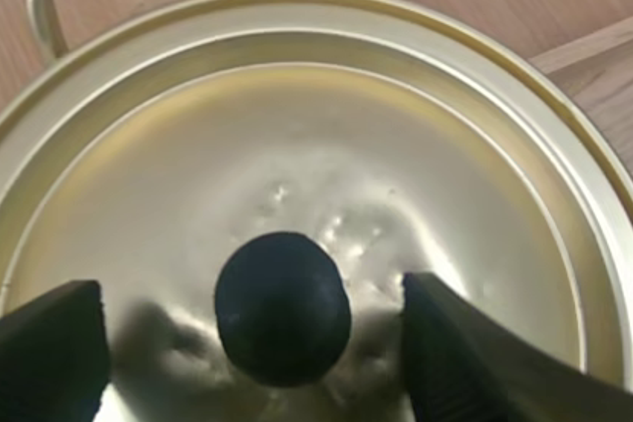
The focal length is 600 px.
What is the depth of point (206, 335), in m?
0.125
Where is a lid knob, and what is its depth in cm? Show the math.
Pixel: (279, 297)
Edges: (260, 236), (302, 382)
Apparent size = sqrt((302 - 260)^2 + (382 - 236)^2) = 152 px
Actual size: about 2.8 cm
Depth = focal length * actual size / apparent size = 600 * 2.8 / 152 = 11.1 cm
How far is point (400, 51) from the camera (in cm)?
15.3
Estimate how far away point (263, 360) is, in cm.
10.5
